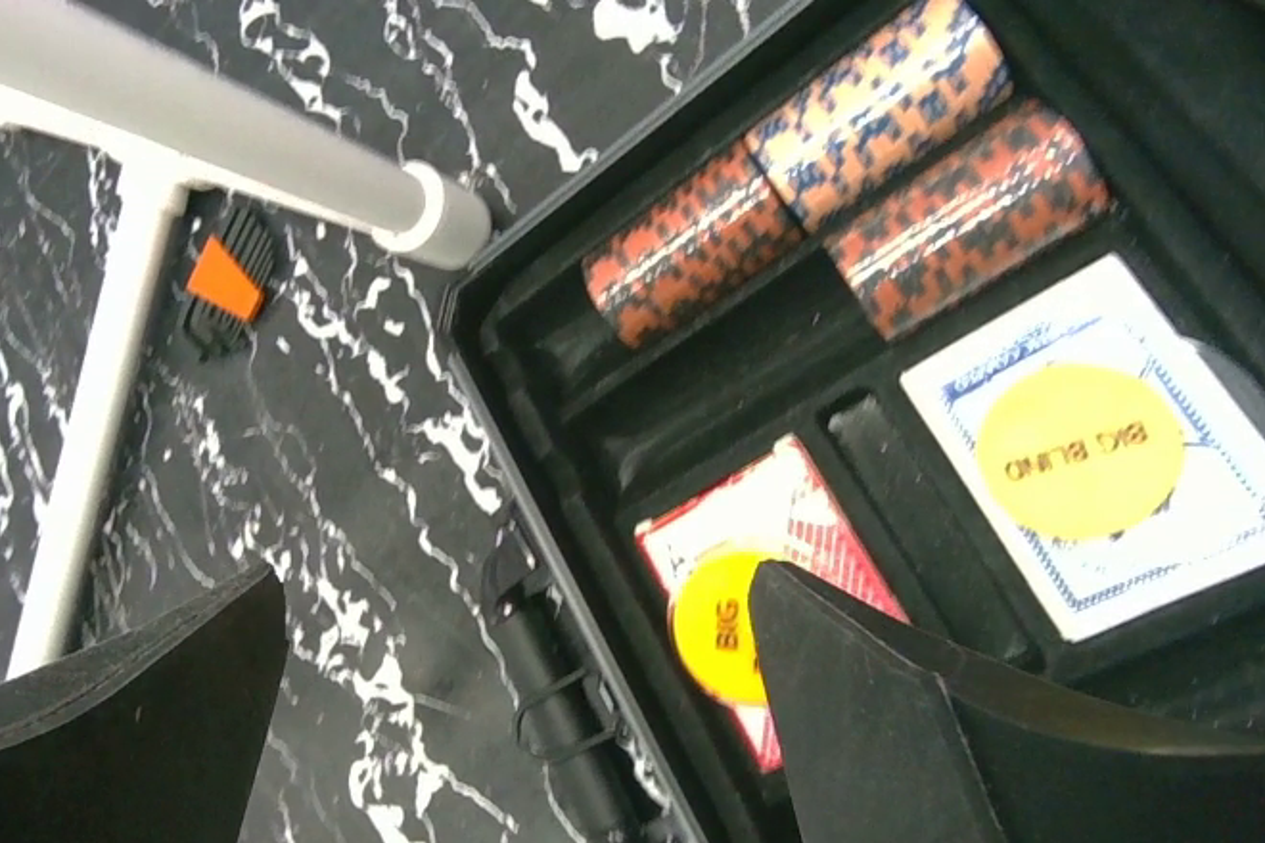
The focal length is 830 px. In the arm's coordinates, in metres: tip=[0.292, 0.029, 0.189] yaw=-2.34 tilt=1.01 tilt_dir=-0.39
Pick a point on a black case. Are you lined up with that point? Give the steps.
Black case: at (1187, 87)
Going straight down, the gripper lands at: (763, 534)
Error right in the picture ≈ 0.117 m
Error up in the picture ≈ 0.111 m
Picture right, in the arm's axes = (cos(yaw), sin(yaw)) = (cos(-2.34), sin(-2.34)) = (-0.696, -0.718)
Picture up, in the arm's axes = (-sin(yaw), cos(yaw)) = (0.718, -0.696)
Move = error right · picture right + error up · picture up = 0.117 · (-0.696, -0.718) + 0.111 · (0.718, -0.696) = (-0.002, -0.161) m
New position = tip + move = (0.292, 0.029) + (-0.002, -0.161) = (0.290, -0.132) m
Distance to move = √((-0.002)² + (-0.161)²) = 0.161 m
Lined up (within 0.02 m)? 0.161 ≥ 0.02, so no
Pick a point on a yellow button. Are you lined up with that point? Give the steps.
Yellow button: at (1080, 445)
Going straight down, the gripper lands at: (763, 534)
Error right in the picture ≈ 0.096 m
Error up in the picture ≈ 0.027 m
Picture right, in the arm's axes = (cos(yaw), sin(yaw)) = (cos(-2.34), sin(-2.34)) = (-0.696, -0.718)
Picture up, in the arm's axes = (-sin(yaw), cos(yaw)) = (0.718, -0.696)
Move = error right · picture right + error up · picture up = 0.096 · (-0.696, -0.718) + 0.027 · (0.718, -0.696) = (-0.047, -0.088) m
New position = tip + move = (0.292, 0.029) + (-0.047, -0.088) = (0.245, -0.059) m
Distance to move = √((-0.047)² + (-0.088)²) = 0.100 m
Lined up (within 0.02 m)? 0.100 ≥ 0.02, so no
